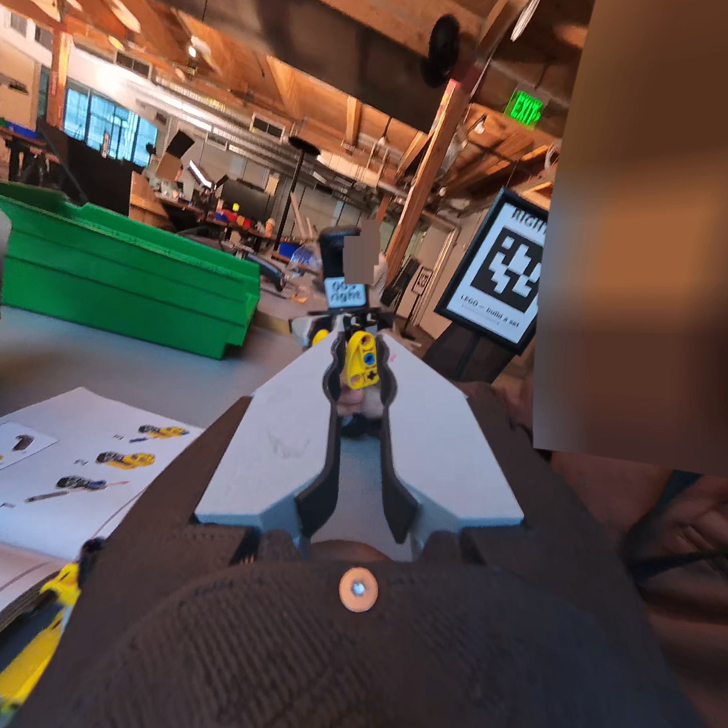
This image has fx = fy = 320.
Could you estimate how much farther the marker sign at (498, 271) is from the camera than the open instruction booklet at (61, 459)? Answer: 23.0 inches.
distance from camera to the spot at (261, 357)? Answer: 17.5 inches.
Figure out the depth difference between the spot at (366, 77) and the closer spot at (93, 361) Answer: 123.1 inches.
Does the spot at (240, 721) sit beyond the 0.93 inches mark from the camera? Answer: Yes.
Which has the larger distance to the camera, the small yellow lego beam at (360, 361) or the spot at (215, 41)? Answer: The spot at (215, 41).
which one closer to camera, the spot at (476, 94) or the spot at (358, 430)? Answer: The spot at (358, 430).
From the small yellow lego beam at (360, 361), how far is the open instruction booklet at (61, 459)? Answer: 7.1 inches.
